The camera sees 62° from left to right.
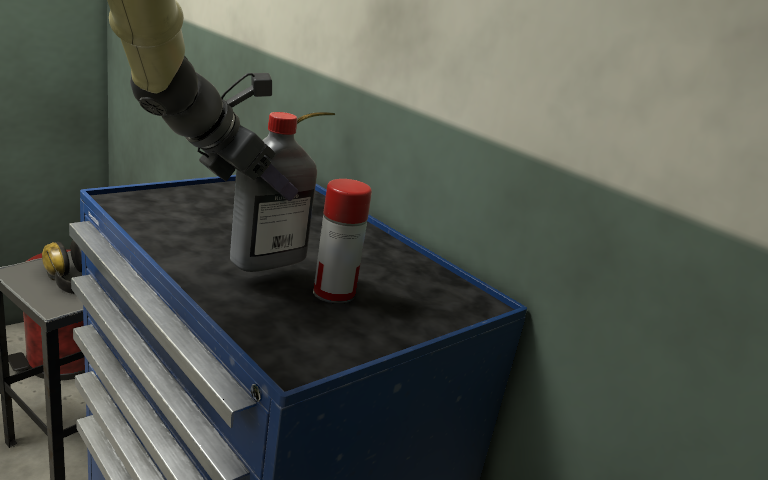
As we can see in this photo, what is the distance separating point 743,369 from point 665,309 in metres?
0.115

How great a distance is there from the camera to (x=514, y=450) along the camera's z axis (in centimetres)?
109.6

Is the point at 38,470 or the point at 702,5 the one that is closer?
the point at 702,5

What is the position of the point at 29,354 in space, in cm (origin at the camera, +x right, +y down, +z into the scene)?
(-117.0, 37.8, 213.0)

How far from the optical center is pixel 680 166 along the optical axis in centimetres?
81.5

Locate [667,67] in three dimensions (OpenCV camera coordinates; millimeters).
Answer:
(355, -216, 808)

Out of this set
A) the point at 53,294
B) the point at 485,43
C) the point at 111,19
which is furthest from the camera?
the point at 53,294

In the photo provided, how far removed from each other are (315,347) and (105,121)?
1.810 meters

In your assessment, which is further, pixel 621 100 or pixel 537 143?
pixel 537 143

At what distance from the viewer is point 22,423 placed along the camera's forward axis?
76.43 inches

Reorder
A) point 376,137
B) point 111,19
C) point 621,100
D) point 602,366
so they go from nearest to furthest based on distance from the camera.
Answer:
point 111,19 < point 621,100 < point 602,366 < point 376,137

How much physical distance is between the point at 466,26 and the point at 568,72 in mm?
207

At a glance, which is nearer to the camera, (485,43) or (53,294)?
(485,43)

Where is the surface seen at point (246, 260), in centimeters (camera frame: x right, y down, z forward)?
(-19.8, 2.9, 92.8)

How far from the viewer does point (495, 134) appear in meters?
1.025

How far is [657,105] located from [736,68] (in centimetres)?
10.0

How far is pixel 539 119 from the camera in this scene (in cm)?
96.0

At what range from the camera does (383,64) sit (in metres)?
1.194

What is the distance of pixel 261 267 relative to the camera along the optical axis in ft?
3.095

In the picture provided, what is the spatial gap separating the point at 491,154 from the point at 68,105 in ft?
5.711

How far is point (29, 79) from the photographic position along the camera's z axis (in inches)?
82.49

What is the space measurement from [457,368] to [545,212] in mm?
269

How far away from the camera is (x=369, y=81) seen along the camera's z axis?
1230 mm
